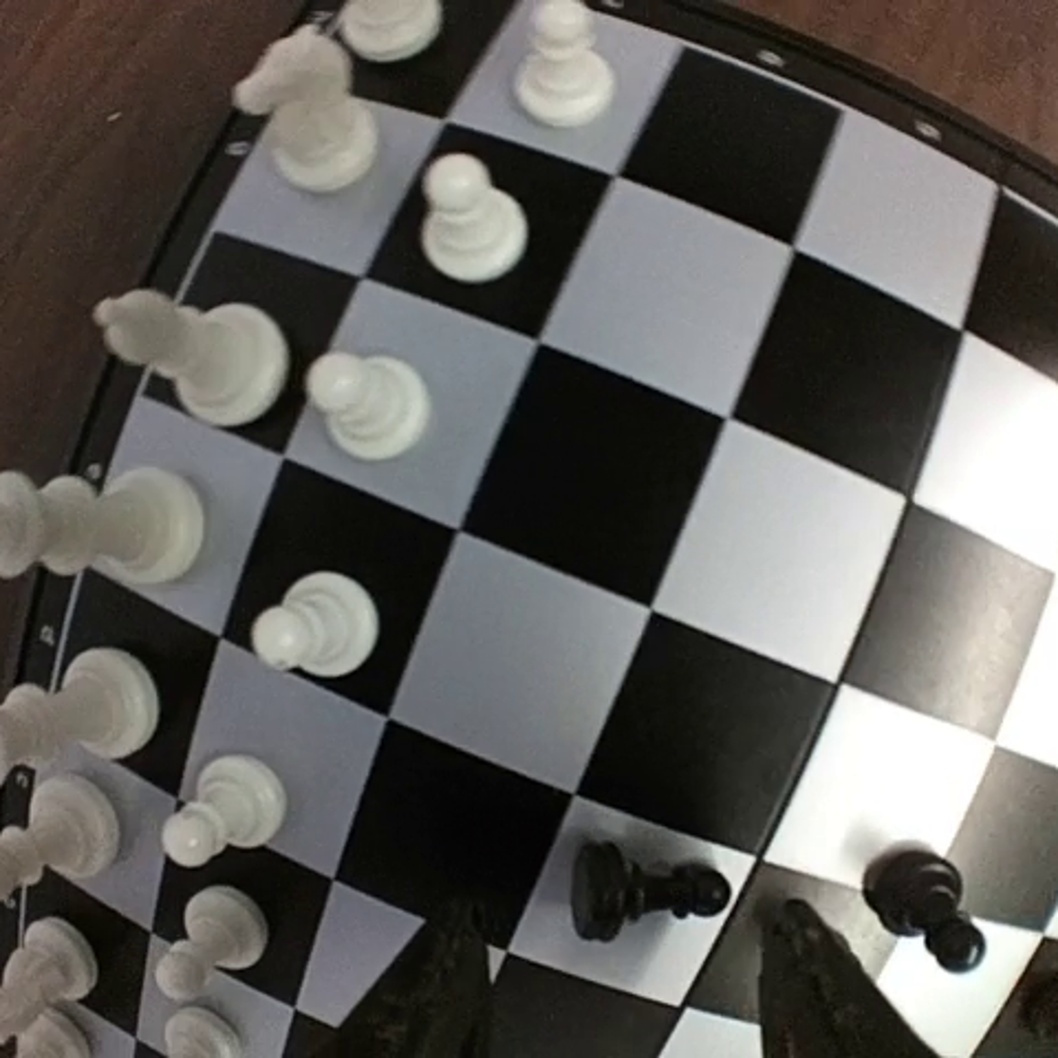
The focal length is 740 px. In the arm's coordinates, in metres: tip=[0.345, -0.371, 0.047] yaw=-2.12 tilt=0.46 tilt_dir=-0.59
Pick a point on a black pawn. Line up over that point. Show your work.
Black pawn: pixel (613, 891)
Where the gripper would land: (624, 918)
Offset right in the image ≈ -0.001 m
Offset up in the image ≈ 0.004 m
Image right, in the arm's axes = (cos(yaw), sin(yaw)) = (cos(-2.12), sin(-2.12)) = (-0.522, -0.853)
Image up, in the arm's axes = (-sin(yaw), cos(yaw)) = (0.853, -0.522)
Move = offset right × image right + offset up × image up = -0.001 × (-0.522, -0.853) + 0.004 × (0.853, -0.522) = (0.004, -0.001) m
Target = tip + move = (0.345, -0.371) + (0.004, -0.001) = (0.349, -0.372) m
Length of the move = √(0.004² + (-0.001)²) = 0.004 m
Lined up before moving (within 0.02 m)? 0.004 < 0.02, so yes
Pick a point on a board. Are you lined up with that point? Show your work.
Board: pixel (805, 530)
Where the gripper would land: (624, 918)
Offset right in the image ≈ 0.028 m
Offset up in the image ≈ 0.057 m
Image right, in the arm's axes = (cos(yaw), sin(yaw)) = (cos(-2.12), sin(-2.12)) = (-0.522, -0.853)
Image up, in the arm's axes = (-sin(yaw), cos(yaw)) = (0.853, -0.522)
Move = offset right × image right + offset up × image up = 0.028 × (-0.522, -0.853) + 0.057 × (0.853, -0.522) = (0.034, -0.054) m
Target = tip + move = (0.345, -0.371) + (0.034, -0.054) = (0.379, -0.425) m
Length of the move = √(0.034² + (-0.054)²) = 0.064 m
Lined up (within 0.02 m)? 0.064 ≥ 0.02, so no
